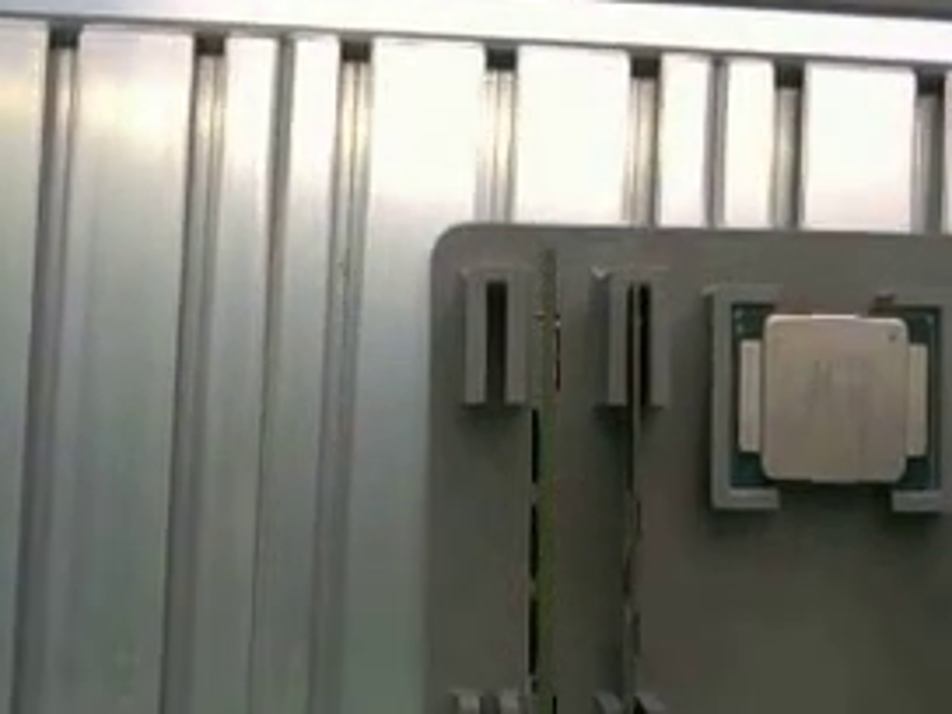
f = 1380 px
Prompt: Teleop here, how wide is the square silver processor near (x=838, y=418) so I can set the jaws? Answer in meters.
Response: 0.042 meters.

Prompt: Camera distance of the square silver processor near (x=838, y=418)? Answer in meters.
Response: 0.356 meters.

